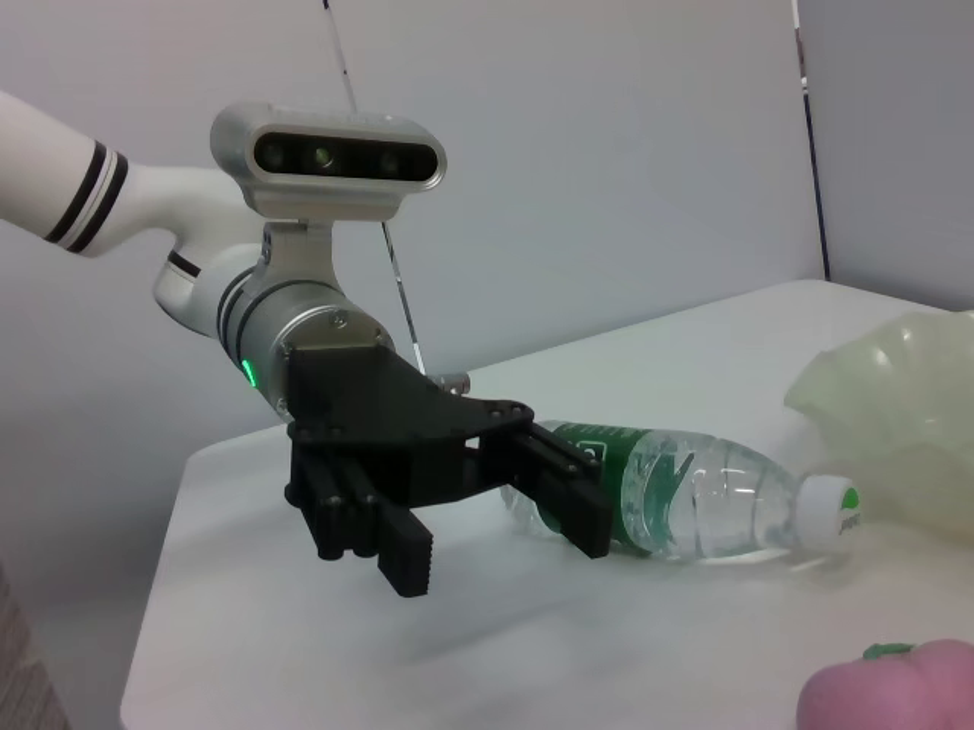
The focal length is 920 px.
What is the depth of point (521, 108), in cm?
81.4
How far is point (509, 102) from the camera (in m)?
0.810
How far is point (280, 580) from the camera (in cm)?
52.5
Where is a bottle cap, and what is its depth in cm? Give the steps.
Position in the image: (827, 505)
Opposite edges: (827, 476), (827, 551)
Apparent span = 551 - 476 = 75 px
Actual span ≈ 3.2 cm
Depth = focal length * actual span / apparent span = 920 * 3.2 / 75 = 39.3 cm
